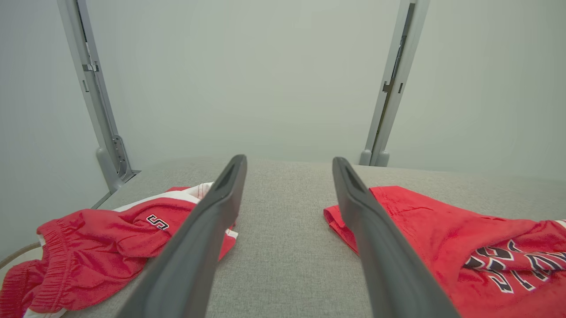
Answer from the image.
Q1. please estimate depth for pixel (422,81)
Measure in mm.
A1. 721

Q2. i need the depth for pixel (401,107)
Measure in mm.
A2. 764

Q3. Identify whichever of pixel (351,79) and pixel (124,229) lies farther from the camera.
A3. pixel (351,79)

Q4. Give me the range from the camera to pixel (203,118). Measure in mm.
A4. 802

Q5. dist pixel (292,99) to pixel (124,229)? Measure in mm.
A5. 631

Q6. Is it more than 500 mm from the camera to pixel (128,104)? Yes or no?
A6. Yes.

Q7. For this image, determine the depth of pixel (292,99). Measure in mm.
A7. 762

